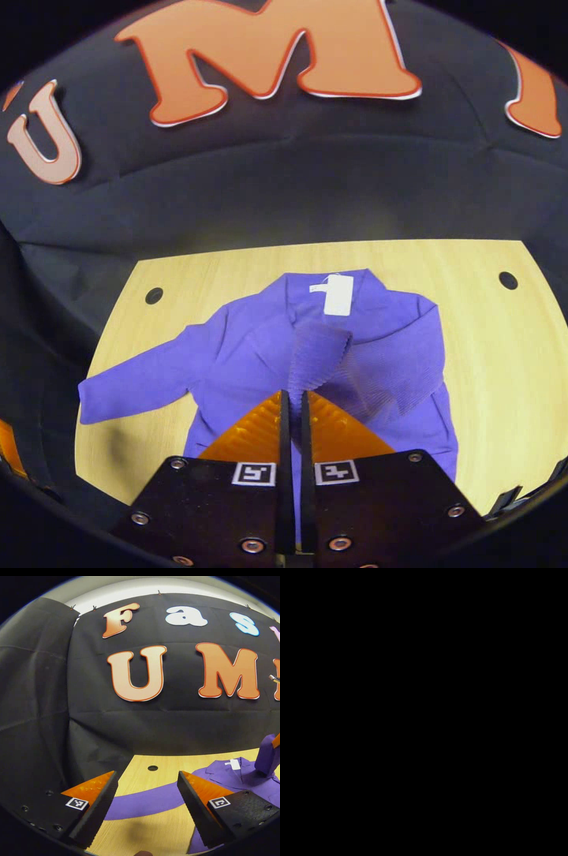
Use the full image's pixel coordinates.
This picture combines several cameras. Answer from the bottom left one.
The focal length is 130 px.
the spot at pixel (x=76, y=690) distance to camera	27.7in
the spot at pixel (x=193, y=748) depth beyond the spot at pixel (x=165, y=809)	15.4in
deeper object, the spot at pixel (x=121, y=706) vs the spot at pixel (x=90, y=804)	the spot at pixel (x=121, y=706)
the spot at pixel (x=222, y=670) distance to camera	18.9in
